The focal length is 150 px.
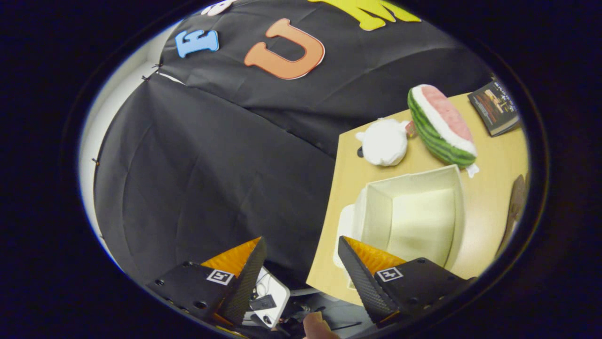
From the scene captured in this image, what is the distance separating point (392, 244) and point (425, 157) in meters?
0.309

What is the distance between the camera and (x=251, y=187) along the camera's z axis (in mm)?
819

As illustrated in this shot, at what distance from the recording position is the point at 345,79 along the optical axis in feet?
1.682

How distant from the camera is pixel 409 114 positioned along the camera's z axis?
0.458 meters

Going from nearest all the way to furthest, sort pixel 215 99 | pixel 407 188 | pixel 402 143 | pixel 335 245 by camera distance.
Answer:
pixel 407 188 → pixel 402 143 → pixel 335 245 → pixel 215 99

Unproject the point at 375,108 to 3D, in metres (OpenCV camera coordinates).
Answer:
(0.332, -0.342, 0.603)

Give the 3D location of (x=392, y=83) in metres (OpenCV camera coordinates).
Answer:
(0.364, -0.422, 0.441)

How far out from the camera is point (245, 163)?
31.78 inches

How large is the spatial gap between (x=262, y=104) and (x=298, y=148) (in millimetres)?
381

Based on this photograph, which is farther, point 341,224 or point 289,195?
point 289,195

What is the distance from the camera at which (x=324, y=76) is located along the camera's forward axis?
20.69 inches

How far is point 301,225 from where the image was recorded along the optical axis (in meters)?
0.917

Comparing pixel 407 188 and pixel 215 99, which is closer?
pixel 407 188

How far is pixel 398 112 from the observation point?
22.20 inches

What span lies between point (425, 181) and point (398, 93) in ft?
1.613

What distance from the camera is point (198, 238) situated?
632 millimetres

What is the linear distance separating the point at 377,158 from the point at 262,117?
2.361 ft
